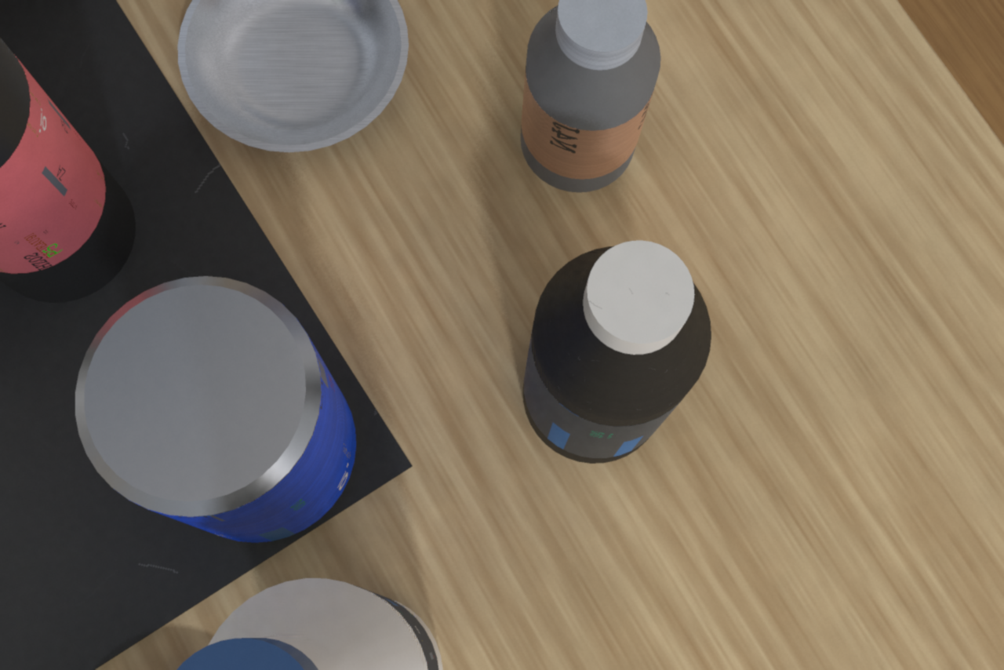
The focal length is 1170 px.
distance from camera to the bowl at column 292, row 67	0.493 m.
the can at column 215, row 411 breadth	0.073 m.
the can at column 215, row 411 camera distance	0.348 m.
